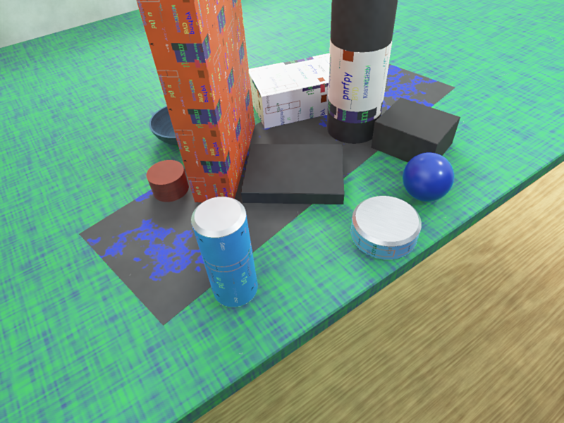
camera range to the box @ column 290, row 90 = 67.6 centimeters.
the ball @ column 428, row 177 depth (from camera) = 53.0 centimeters.
Euclidean the box @ column 290, row 90–the surface at column 328, row 354 = 89.8 centimeters.
distance from the surface at column 331, row 209 to the ball @ column 428, row 177 = 13.4 centimeters.
